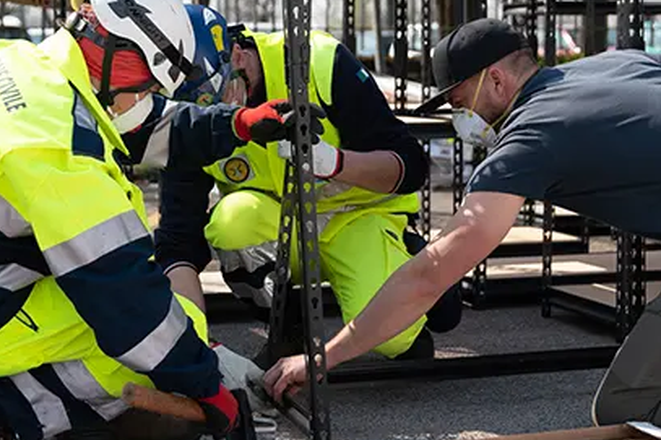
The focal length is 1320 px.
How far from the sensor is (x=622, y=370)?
3.56 metres

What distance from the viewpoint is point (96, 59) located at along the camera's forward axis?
3199 mm

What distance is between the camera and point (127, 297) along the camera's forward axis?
9.90 feet

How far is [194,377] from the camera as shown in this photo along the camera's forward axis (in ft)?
10.6

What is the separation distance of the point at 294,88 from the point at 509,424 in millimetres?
1343

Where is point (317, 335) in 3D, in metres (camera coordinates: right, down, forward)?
(-0.03, 0.30, 3.47)

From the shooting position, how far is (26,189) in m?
2.91

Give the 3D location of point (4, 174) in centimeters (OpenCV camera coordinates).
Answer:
(-73, -10, 296)

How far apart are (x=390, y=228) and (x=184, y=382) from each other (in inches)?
60.5

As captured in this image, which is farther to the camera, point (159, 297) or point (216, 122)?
point (216, 122)

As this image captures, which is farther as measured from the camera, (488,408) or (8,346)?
(488,408)

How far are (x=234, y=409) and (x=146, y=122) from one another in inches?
41.3

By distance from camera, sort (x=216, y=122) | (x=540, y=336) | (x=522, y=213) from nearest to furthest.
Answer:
(x=216, y=122), (x=540, y=336), (x=522, y=213)

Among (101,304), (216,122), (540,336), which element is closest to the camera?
(101,304)

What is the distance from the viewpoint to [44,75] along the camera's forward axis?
10.1 ft

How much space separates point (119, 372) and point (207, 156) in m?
0.95

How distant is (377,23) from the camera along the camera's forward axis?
13.2 m

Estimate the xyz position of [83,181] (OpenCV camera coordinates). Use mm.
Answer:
(-548, -87, 2941)

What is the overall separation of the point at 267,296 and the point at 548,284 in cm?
147

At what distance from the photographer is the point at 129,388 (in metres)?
3.24

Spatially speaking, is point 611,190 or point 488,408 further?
point 488,408

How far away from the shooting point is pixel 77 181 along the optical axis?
2.93 m

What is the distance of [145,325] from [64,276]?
0.72ft
